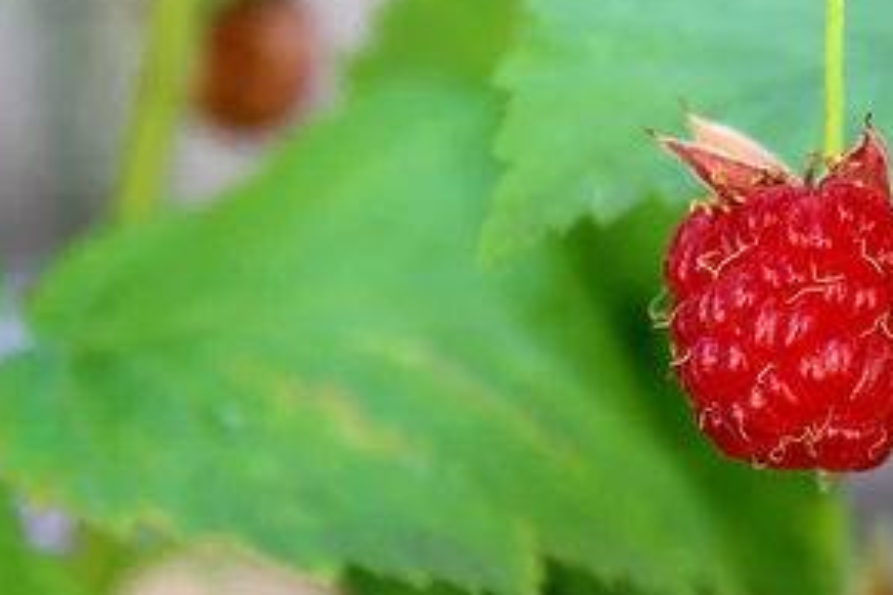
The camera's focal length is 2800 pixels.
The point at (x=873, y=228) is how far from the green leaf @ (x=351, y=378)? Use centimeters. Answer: 6.0cm
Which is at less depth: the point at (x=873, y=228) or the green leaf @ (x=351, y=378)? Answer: the point at (x=873, y=228)
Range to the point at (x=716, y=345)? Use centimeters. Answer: 16.7cm
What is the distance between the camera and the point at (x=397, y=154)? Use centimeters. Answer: 23.5cm
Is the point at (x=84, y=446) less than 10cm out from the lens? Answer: no
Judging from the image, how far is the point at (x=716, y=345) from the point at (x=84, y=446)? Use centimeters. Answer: 6.4cm
